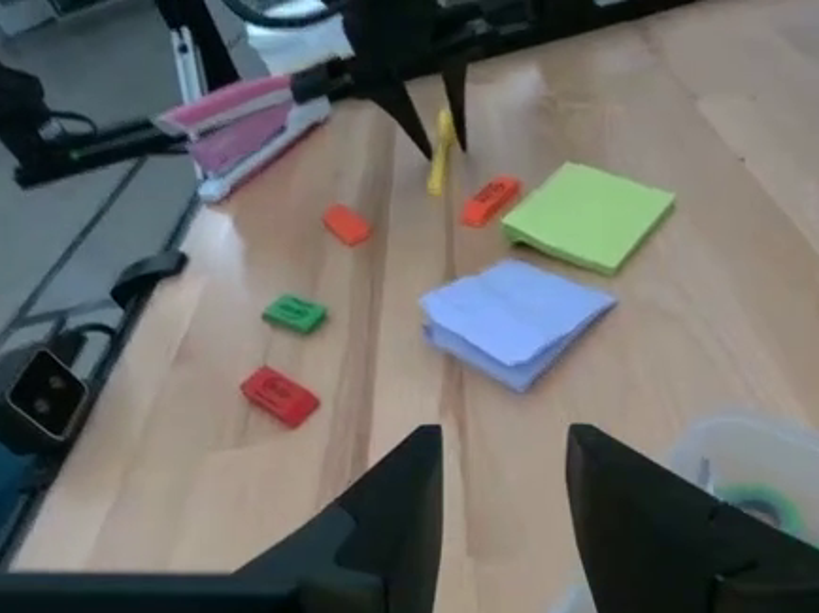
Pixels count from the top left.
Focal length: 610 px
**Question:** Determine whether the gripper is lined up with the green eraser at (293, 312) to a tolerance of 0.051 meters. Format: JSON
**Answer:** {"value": false}

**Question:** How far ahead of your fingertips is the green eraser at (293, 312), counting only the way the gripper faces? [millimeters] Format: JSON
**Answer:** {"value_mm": 263}

